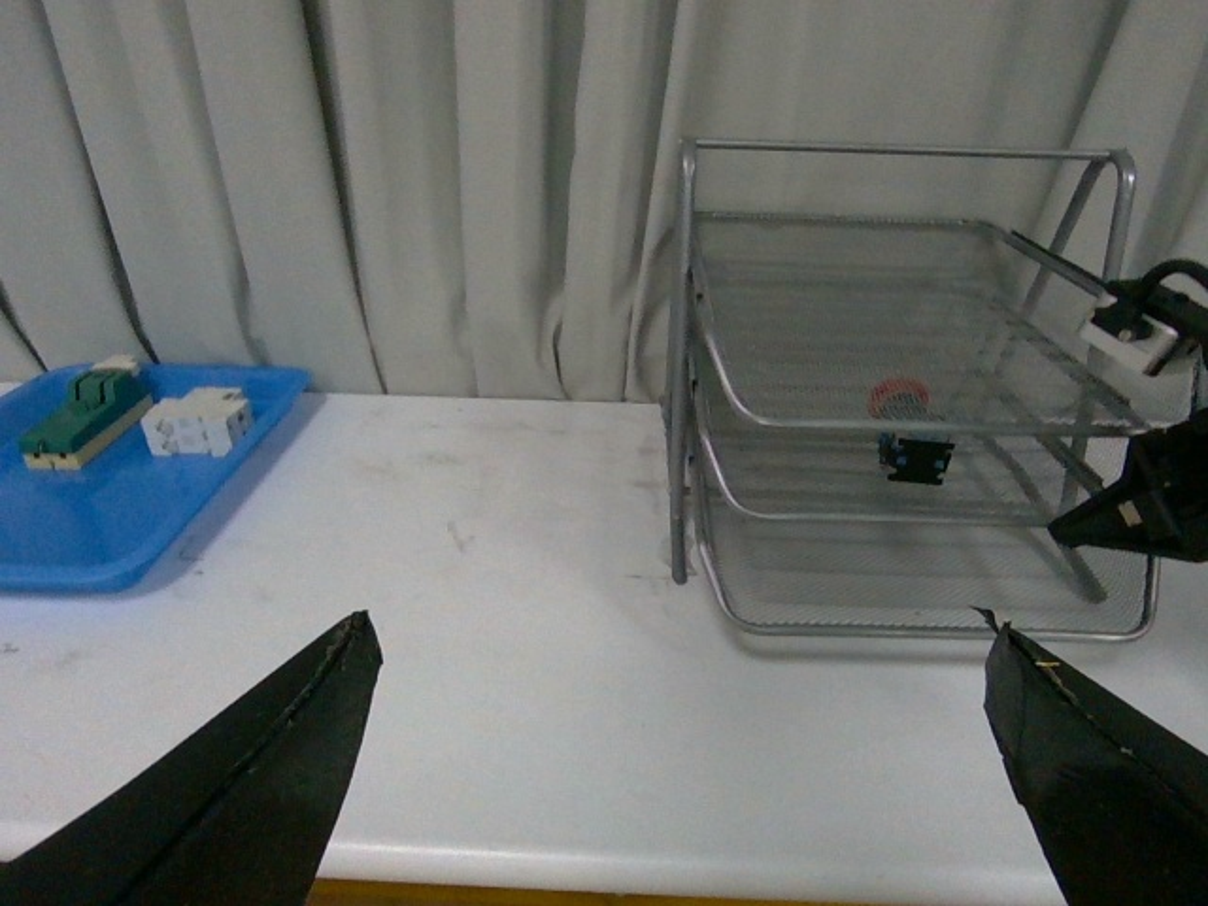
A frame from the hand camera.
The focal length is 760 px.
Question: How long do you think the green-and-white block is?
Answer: About 12.5 cm

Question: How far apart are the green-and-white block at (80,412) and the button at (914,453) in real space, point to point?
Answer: About 69.0 cm

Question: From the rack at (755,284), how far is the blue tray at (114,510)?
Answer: About 55.8 cm

